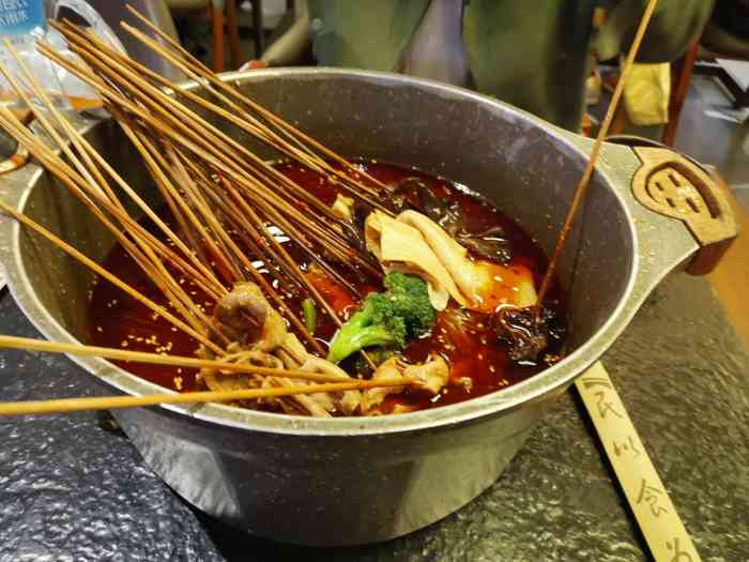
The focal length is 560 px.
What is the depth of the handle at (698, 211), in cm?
31.0
